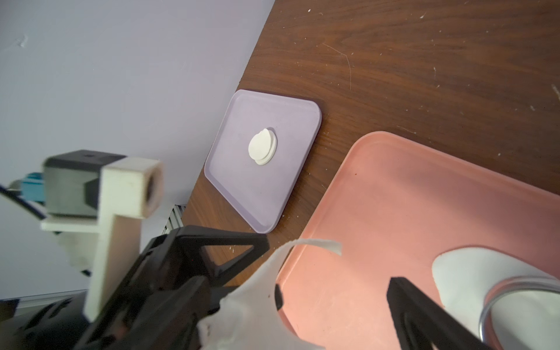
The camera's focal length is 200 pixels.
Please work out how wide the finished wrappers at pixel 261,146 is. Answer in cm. Around 6.5 cm.
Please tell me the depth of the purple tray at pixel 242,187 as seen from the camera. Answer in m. Around 0.406 m.
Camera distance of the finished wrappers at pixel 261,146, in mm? Around 386 mm.
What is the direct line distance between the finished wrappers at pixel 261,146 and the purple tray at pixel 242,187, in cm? Around 8.9 cm.
